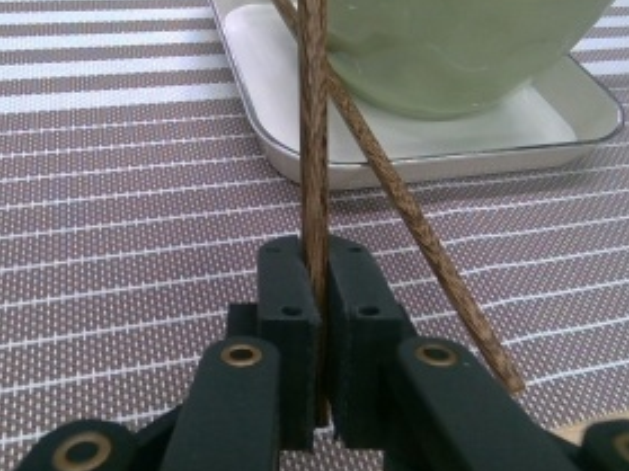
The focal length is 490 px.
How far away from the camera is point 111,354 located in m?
0.124

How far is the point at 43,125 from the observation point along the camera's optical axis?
175mm

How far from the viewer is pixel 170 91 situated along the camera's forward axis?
0.200 m

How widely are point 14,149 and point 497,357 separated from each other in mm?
167

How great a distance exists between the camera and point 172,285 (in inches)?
5.57

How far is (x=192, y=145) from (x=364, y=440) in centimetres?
13.3

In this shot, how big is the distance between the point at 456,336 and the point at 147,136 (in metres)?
0.129

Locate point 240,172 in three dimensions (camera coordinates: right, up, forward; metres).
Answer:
(-0.027, 0.023, 0.177)

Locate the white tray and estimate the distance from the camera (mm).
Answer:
(458, 138), 206 mm

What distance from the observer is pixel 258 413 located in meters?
0.059

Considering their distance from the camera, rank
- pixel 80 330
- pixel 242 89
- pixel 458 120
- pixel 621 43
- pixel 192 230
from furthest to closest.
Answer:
1. pixel 621 43
2. pixel 458 120
3. pixel 242 89
4. pixel 192 230
5. pixel 80 330

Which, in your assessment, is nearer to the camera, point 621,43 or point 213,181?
point 213,181

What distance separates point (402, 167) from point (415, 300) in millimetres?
47

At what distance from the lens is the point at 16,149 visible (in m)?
0.165

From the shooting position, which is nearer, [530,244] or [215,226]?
[215,226]

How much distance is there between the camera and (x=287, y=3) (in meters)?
0.218

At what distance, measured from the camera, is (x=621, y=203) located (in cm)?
20.1

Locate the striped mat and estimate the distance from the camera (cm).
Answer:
(5, 206), 14.9 cm

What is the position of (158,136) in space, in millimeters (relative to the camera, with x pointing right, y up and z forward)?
(-59, 38, 181)
